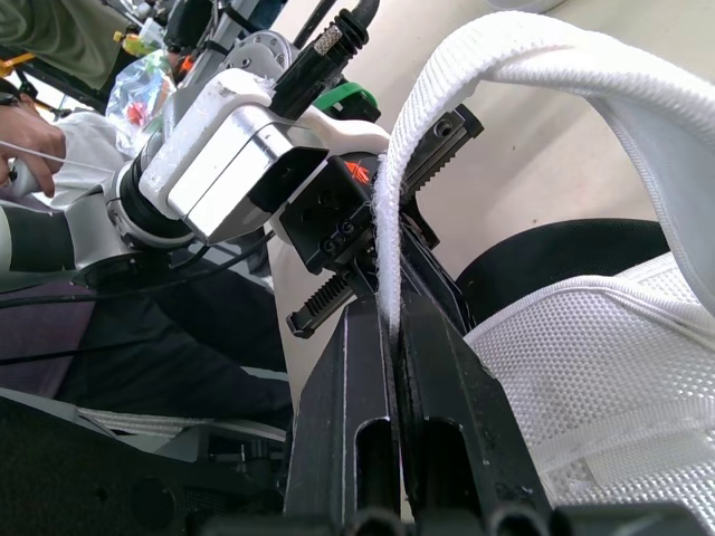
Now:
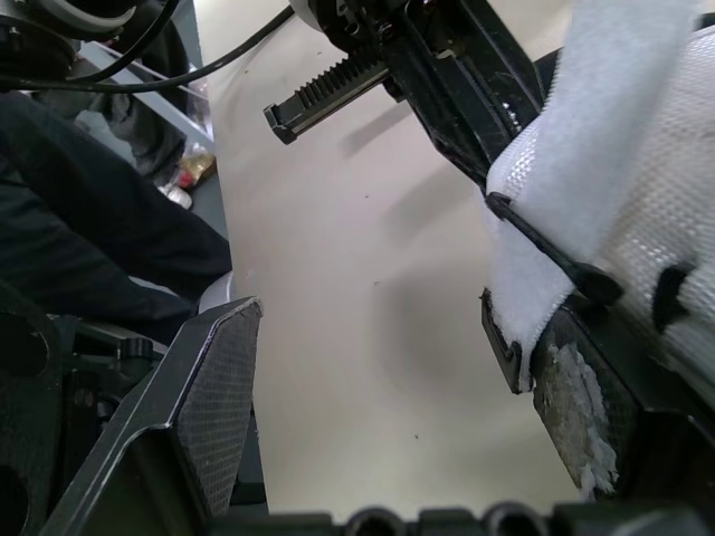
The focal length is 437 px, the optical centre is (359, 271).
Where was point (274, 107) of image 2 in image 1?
[293, 315]
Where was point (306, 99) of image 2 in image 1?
[312, 309]
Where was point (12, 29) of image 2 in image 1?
[131, 260]
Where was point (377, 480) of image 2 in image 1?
out of view
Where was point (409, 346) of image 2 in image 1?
hidden
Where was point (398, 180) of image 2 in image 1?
hidden
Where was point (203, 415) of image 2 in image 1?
on the gripper
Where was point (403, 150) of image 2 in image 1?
hidden
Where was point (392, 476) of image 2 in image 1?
out of view
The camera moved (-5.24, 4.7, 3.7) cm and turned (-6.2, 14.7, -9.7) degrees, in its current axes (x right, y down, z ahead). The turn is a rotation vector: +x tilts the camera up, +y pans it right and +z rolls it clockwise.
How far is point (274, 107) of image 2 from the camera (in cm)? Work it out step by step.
Same point in image 1: (293, 315)
Lens distortion: small
Without the rotation = (293, 315) rotated by (6.2, -14.7, 9.7) degrees = (169, 246)
Shift in y = 246 - 107 = 139 px
Pixels from centre = 246 - 271 = -25 px
Depth = (focal length * move down - pixels from centre * move ahead) / shift = (437 * 4.7 - (-25) * 3.7) / 139 = (2053.9 - (-92.5)) / 139 = 2146.4 / 139 = 15.4 cm
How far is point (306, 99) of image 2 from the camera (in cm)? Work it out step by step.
Same point in image 1: (312, 309)
Lens distortion: small
Without the rotation = (312, 309) rotated by (6.2, -14.7, 9.7) degrees = (191, 244)
Shift in y = 244 - 99 = 145 px
Pixels from centre = 244 - 271 = -27 px
Depth = (focal length * move down - pixels from centre * move ahead) / shift = (437 * 4.7 - (-27) * 3.7) / 145 = (2053.9 - (-99.9)) / 145 = 2153.8 / 145 = 14.9 cm
